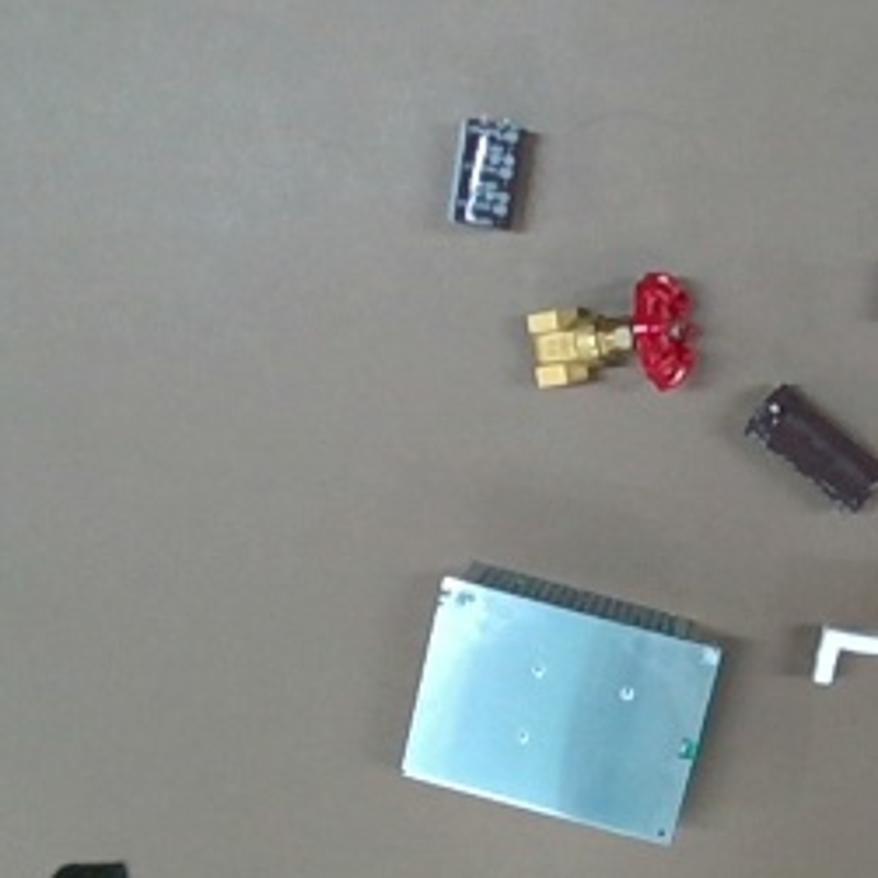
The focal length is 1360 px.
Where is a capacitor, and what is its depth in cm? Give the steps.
Location: (816, 449)
Opposite edges: (761, 403), (872, 494)
Apparent size = √((872 − 761)² + (494 − 403)²) = 144 px
Actual size ≈ 6.4 cm
Distance from the camera = focal length × actual size / apparent size = 1360 × 6.4 / 144 = 60.4 cm
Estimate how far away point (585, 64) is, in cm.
61.2
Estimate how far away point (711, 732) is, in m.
0.651
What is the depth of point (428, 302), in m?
0.634
